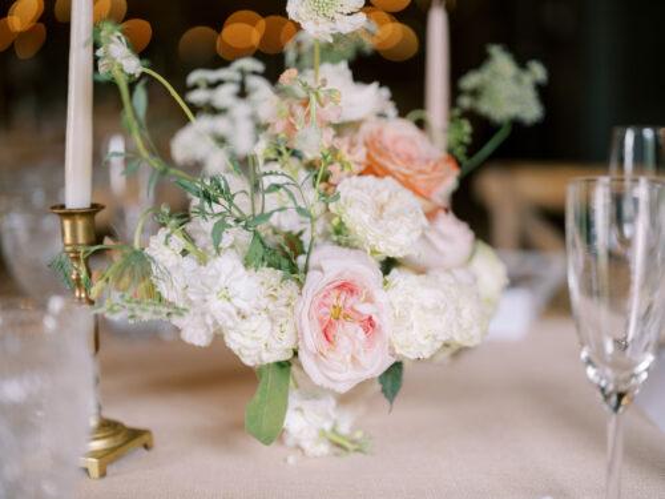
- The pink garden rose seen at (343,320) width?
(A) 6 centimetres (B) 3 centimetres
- (A) 6 centimetres
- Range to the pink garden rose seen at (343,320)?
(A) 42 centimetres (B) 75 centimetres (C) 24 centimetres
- (B) 75 centimetres
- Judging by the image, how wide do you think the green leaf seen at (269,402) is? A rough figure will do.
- 2 centimetres
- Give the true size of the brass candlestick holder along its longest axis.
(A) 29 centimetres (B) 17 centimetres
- (B) 17 centimetres
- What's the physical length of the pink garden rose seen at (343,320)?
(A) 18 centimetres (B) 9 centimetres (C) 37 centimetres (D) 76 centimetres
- (B) 9 centimetres
